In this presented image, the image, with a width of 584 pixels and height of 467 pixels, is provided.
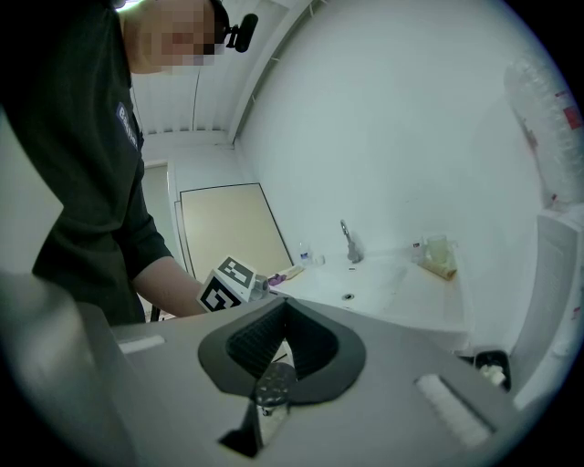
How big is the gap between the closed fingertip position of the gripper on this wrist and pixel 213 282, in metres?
0.110

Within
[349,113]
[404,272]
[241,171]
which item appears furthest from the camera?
[241,171]

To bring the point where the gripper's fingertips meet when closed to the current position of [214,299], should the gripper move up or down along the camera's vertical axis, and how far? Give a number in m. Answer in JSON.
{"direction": "down", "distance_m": 0.039}

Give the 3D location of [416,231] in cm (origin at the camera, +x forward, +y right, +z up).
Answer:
(51.1, 57.8, -0.4)

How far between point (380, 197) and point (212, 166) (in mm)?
1912

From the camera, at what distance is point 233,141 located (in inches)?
70.57

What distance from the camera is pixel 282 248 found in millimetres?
1387

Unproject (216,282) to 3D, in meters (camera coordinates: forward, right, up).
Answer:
(0.158, -0.097, -0.067)

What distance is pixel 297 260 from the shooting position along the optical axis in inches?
50.86

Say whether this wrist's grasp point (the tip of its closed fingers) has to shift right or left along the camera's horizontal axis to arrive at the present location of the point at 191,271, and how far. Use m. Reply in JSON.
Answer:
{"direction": "left", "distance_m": 0.874}

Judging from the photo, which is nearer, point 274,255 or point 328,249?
point 328,249

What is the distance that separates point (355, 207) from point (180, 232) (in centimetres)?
156.7

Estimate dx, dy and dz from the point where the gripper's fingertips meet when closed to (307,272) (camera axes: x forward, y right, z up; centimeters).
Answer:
(84.8, 11.4, -24.7)

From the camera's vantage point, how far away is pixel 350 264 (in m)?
0.753

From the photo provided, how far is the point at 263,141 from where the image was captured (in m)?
1.301

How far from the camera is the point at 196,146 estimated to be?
155.0 cm

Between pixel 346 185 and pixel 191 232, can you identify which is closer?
pixel 346 185

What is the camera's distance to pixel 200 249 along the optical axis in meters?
1.058

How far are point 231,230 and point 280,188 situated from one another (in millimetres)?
607

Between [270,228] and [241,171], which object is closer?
[270,228]

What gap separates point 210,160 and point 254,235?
128.5cm

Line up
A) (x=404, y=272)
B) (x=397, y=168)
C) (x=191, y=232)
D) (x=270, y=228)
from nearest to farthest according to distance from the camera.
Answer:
(x=404, y=272)
(x=397, y=168)
(x=191, y=232)
(x=270, y=228)

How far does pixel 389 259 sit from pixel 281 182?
1.031 metres

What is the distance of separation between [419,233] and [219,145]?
95.17 inches

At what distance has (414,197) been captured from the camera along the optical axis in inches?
19.34

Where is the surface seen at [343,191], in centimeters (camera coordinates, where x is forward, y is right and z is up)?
(78.0, 30.9, 23.0)

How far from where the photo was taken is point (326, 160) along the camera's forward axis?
813mm
